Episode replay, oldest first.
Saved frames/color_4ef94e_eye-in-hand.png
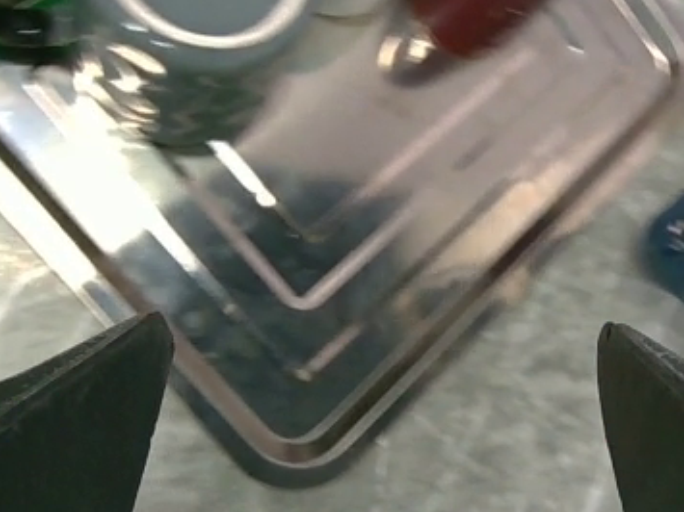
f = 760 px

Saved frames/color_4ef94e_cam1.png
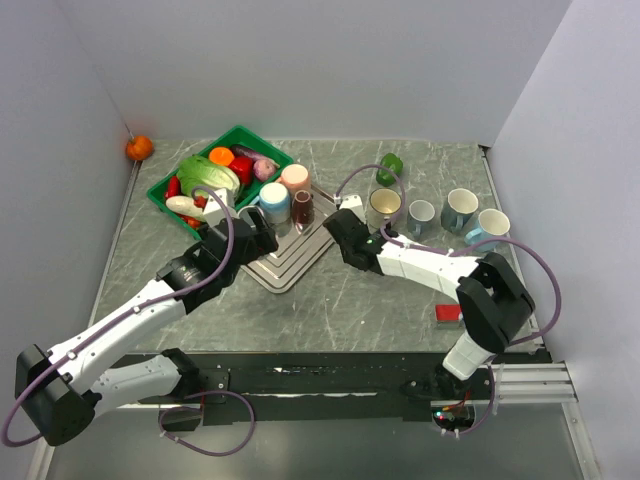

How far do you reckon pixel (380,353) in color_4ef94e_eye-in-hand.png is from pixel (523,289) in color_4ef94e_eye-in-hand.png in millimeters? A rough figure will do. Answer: 84
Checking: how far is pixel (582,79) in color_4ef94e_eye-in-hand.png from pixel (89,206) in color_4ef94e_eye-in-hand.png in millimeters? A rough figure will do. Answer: 266
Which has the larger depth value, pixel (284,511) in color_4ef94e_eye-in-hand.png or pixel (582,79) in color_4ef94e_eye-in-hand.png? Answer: pixel (582,79) in color_4ef94e_eye-in-hand.png
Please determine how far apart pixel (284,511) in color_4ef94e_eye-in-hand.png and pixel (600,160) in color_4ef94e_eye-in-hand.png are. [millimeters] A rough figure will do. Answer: 245
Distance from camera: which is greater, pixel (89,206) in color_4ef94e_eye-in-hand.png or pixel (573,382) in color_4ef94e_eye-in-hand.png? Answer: pixel (573,382) in color_4ef94e_eye-in-hand.png
